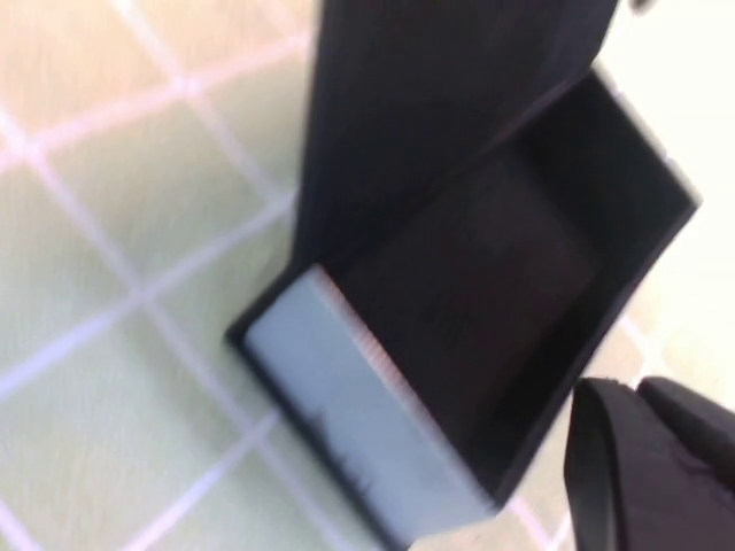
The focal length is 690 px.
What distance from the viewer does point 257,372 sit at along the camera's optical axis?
163 millimetres

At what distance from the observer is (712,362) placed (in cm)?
28.7

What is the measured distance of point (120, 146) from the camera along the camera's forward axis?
0.16 meters

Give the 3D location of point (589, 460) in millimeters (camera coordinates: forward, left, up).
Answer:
(99, -32, -24)

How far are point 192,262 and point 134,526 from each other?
5.8cm

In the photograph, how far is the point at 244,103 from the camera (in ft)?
0.63

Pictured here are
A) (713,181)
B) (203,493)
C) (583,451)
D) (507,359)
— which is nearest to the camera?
(583,451)

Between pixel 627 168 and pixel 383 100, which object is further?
pixel 627 168

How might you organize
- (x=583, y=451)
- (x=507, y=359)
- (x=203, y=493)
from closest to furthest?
(x=583, y=451)
(x=203, y=493)
(x=507, y=359)

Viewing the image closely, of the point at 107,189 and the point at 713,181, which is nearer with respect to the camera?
the point at 107,189

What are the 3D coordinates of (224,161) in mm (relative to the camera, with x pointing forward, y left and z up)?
(179, 36, 33)

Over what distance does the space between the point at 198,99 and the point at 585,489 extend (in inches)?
5.27

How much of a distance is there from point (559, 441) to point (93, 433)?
14.0 centimetres

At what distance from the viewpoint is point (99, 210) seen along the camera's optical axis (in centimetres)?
15.2

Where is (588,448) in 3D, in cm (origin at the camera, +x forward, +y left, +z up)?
(10.0, -3.2, -2.3)

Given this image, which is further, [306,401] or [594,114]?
[594,114]

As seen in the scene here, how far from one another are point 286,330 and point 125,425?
0.04 m

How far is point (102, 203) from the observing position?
0.15 meters

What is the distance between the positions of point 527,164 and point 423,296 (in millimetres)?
87

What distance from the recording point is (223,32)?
0.642 feet

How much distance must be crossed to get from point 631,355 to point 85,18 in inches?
8.13

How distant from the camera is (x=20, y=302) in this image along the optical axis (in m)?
0.14

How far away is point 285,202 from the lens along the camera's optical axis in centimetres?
18.9
